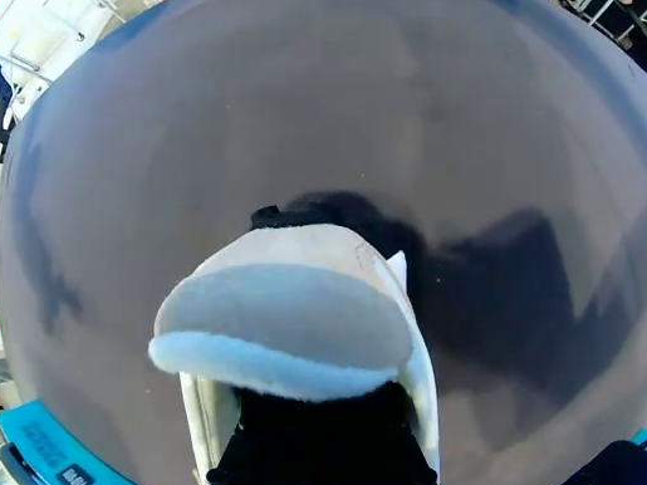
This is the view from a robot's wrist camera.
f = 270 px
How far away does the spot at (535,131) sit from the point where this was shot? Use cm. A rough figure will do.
14 cm
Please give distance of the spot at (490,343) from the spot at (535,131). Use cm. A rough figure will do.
16 cm
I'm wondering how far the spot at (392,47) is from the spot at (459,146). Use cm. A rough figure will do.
9 cm
